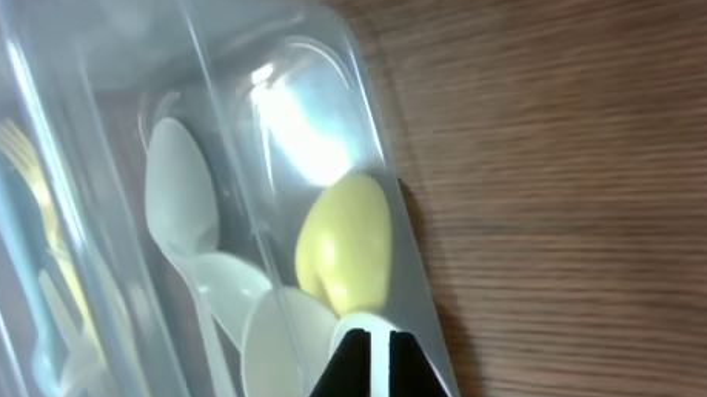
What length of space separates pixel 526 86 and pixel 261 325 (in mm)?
134

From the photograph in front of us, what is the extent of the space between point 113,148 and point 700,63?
0.707ft

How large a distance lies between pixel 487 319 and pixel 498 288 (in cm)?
1.1

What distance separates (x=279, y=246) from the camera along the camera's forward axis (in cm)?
19.0

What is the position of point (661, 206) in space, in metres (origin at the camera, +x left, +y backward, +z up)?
(-0.075, -0.118, -0.002)

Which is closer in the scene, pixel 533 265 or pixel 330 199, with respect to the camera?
pixel 533 265

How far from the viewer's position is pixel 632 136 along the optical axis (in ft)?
0.387

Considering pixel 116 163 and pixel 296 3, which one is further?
pixel 116 163

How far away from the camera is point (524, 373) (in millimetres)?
147

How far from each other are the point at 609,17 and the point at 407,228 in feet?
0.263

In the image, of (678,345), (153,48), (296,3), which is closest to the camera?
(678,345)

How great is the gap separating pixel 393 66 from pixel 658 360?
107mm

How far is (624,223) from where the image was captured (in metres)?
0.123

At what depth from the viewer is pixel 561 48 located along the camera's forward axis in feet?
0.399

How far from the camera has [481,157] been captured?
13.9 centimetres

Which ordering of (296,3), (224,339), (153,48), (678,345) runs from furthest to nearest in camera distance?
(224,339) > (153,48) > (296,3) > (678,345)

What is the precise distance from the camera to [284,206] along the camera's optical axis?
0.184 meters

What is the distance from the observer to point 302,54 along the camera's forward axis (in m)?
0.165

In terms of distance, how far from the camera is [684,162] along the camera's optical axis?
0.113 metres

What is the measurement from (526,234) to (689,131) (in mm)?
48

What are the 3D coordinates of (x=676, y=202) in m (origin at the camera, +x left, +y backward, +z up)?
(-0.078, -0.116, -0.001)

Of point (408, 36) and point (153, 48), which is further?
point (153, 48)

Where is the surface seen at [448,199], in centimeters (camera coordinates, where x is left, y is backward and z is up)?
(-2.8, -14.7, 0.0)
